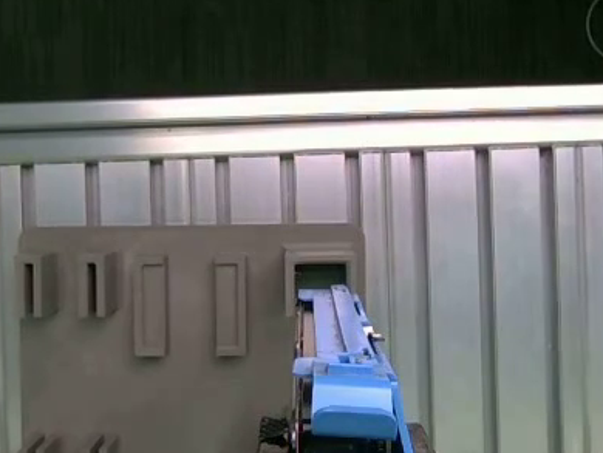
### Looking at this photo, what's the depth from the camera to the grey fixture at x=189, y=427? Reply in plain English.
The range from the camera to the grey fixture at x=189, y=427 is 37.3 centimeters.

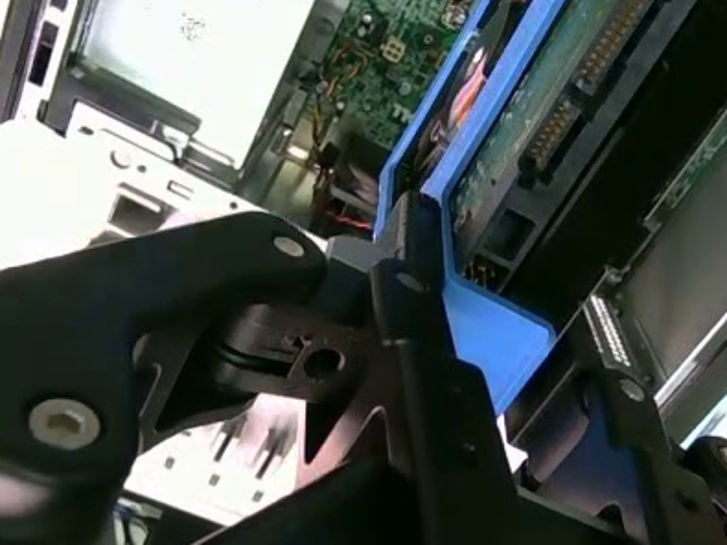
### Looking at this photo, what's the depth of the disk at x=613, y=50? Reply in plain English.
The range from the camera to the disk at x=613, y=50 is 12.4 centimeters.

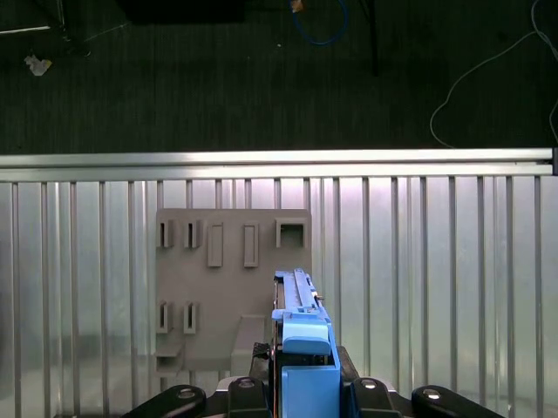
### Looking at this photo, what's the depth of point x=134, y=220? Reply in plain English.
The range from the camera to point x=134, y=220 is 46.6 centimeters.

